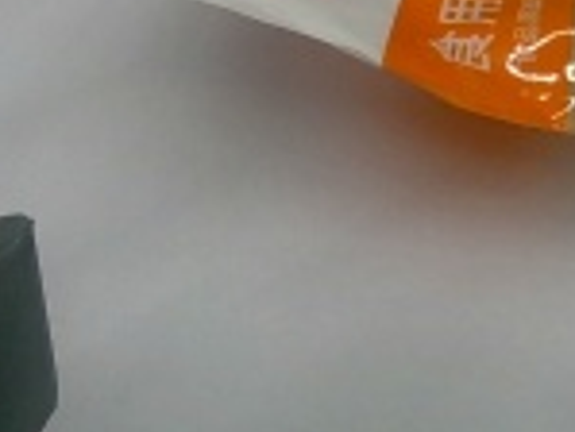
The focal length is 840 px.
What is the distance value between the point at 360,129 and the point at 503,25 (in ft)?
0.128

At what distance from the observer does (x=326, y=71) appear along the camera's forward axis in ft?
0.652

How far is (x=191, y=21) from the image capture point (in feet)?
0.704

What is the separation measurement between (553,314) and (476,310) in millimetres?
14

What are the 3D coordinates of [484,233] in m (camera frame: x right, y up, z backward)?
(0.039, -0.004, -0.164)

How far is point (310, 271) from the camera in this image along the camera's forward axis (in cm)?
16.0

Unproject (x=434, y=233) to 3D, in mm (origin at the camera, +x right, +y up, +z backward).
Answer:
(29, -4, -164)

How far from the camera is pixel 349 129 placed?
0.185 metres

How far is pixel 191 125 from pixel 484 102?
65mm

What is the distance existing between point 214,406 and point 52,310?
38 millimetres

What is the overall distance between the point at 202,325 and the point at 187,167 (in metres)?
0.041

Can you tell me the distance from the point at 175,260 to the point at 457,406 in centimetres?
6.1

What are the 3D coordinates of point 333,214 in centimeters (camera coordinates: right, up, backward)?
(1.0, 0.0, -16.9)

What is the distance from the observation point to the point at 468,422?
5.39 inches

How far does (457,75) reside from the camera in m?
0.173

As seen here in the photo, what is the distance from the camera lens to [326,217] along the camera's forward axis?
0.169 metres

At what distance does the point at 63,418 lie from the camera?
14.3 centimetres

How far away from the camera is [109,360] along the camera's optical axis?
15.1cm
